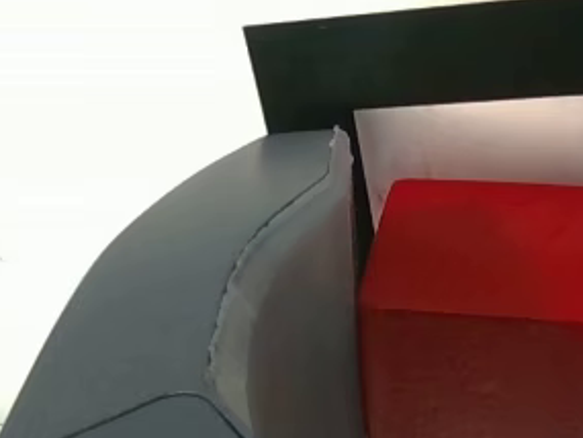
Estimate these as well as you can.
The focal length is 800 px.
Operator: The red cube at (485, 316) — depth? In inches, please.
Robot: 4.8in
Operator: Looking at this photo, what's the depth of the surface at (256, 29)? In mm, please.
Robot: 147mm
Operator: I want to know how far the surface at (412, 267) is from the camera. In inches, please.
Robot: 5.3in
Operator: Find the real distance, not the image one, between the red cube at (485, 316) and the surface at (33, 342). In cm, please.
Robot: 13.4cm
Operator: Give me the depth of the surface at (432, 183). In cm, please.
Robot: 15.1cm
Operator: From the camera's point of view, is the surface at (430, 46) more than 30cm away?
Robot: no
